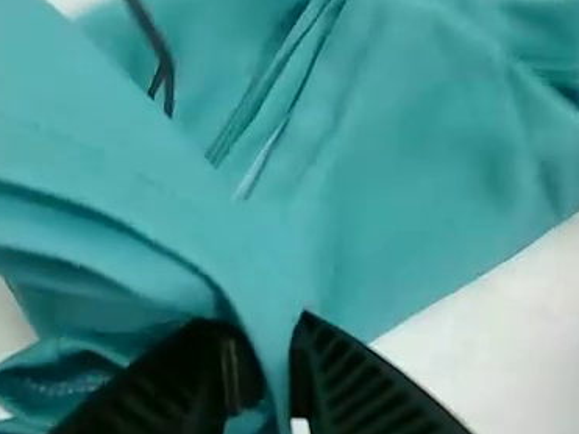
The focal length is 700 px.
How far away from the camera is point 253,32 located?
0.665 feet

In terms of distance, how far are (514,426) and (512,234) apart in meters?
0.072

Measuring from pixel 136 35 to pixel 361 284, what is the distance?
9.8 cm

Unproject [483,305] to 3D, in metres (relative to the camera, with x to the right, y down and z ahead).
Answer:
(0.063, 0.029, 0.228)

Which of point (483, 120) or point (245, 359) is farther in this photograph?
point (483, 120)

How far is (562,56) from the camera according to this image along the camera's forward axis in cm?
19.8

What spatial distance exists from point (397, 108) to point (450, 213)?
0.035 m

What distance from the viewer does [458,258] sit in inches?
8.28

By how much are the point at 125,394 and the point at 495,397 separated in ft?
0.543

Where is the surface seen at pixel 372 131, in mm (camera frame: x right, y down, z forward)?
(24, -24, 202)

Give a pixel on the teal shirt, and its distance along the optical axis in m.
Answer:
(400, 131), 0.202 m

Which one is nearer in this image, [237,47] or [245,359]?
[245,359]

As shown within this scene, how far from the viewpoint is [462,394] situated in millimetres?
236

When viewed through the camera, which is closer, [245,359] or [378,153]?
[245,359]

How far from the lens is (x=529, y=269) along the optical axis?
224 millimetres

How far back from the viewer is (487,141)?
0.201 metres

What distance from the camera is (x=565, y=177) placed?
203mm

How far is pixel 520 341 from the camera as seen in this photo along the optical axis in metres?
0.230
